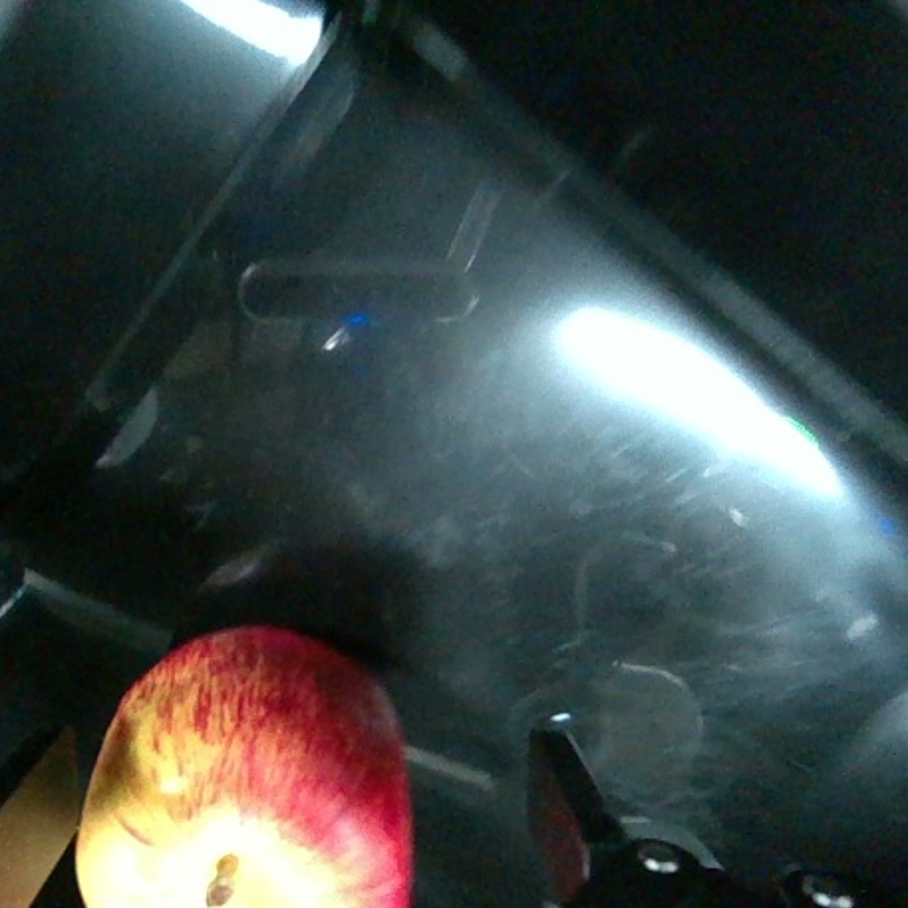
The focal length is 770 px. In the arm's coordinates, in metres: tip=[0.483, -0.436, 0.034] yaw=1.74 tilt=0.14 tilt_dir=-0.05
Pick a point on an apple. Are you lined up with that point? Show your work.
Apple: pixel (245, 829)
Spot straight below the gripper: (301, 776)
Offset right in the image ≈ -0.006 m
Offset up in the image ≈ 0.013 m (as if seen from straight overhead; perspective puts the point's pixel below the landing spot)
Image right, in the arm's axes = (cos(yaw), sin(yaw)) = (cos(1.74), sin(1.74)) = (-0.168, 0.986)
Image up, in the arm's axes = (-sin(yaw), cos(yaw)) = (-0.986, -0.168)
Move = offset right · image right + offset up · image up = -0.006 · (-0.168, 0.986) + 0.013 · (-0.986, -0.168) = (-0.012, -0.008) m
Goal = tip + move = (0.483, -0.436) + (-0.012, -0.008) = (0.471, -0.444) m
Distance to move = √((-0.012)² + (-0.008)²) = 0.014 m
Lined up (within 0.02 m)? 0.014 < 0.02, so yes
